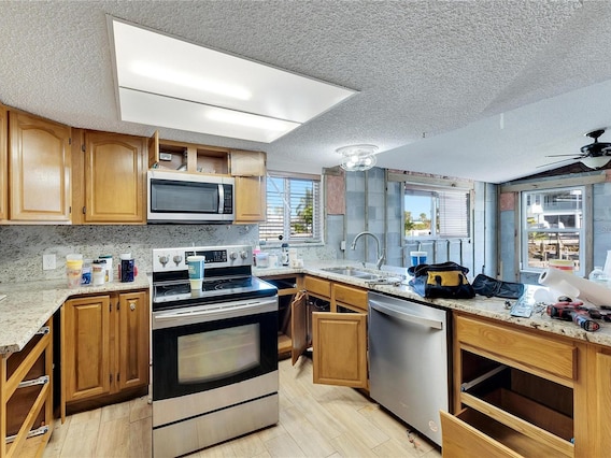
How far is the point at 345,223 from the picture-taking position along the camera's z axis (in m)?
3.82

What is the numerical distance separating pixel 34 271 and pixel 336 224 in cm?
292

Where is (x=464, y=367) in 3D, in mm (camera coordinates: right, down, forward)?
(854, 746, 1652)

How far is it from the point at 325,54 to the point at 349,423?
2138 mm

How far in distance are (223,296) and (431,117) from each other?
1.84 m

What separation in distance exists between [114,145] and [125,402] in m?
1.94

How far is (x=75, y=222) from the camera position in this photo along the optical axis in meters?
2.20

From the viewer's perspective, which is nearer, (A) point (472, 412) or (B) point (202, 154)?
(A) point (472, 412)

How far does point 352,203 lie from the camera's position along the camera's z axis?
3.89 meters

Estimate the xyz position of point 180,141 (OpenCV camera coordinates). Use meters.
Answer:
(-1.09, -0.76, 2.56)

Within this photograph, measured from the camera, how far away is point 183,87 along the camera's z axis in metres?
1.54

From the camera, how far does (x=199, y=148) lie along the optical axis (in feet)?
8.72

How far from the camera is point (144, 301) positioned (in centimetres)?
215

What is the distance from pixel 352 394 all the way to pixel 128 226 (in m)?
2.34

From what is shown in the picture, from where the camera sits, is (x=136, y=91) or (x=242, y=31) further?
(x=136, y=91)

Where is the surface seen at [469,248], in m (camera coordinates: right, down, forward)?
(2.85, 0.34, 5.34)

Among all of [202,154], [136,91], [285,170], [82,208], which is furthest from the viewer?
[285,170]

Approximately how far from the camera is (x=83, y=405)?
202cm

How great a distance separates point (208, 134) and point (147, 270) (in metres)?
1.32

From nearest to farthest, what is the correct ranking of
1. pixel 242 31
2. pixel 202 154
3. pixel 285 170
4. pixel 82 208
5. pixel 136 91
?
pixel 242 31 → pixel 136 91 → pixel 82 208 → pixel 202 154 → pixel 285 170

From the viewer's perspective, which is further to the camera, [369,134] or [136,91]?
[369,134]

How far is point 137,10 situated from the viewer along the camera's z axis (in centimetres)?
100

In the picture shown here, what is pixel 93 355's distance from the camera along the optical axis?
6.52 feet
